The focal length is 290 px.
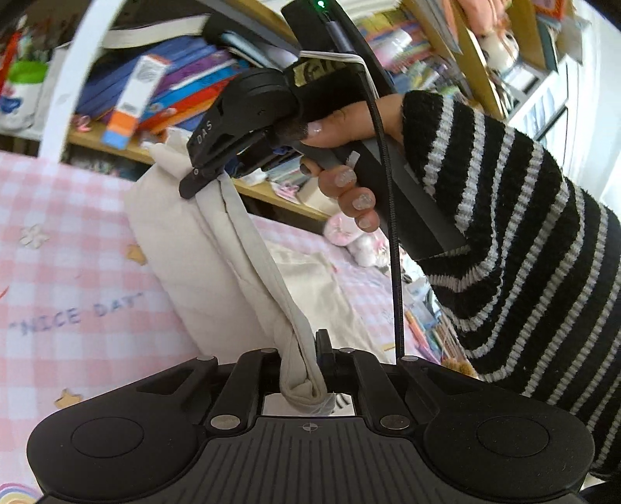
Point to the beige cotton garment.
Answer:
[202, 248]

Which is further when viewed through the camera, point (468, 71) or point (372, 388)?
point (468, 71)

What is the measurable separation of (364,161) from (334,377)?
115mm

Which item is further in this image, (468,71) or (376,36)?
(468,71)

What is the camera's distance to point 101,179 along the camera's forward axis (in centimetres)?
31.8

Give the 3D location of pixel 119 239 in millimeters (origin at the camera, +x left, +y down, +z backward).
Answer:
(222, -34, -282)

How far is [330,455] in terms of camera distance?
5.0cm

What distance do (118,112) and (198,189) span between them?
23.6cm

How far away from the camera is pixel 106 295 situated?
0.747 feet

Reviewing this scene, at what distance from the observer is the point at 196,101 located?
39.3 centimetres

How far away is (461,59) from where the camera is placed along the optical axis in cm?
49.5

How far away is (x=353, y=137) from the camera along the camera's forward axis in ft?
0.479

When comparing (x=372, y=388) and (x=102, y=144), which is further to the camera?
(x=102, y=144)

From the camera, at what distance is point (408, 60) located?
445mm

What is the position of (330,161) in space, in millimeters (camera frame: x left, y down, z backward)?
(-12, -66, -172)

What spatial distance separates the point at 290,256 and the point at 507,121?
725mm

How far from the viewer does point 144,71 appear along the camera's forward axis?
0.264 m

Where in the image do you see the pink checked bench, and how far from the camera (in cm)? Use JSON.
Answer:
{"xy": [70, 240], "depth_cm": 22.9}

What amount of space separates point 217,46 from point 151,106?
140 millimetres
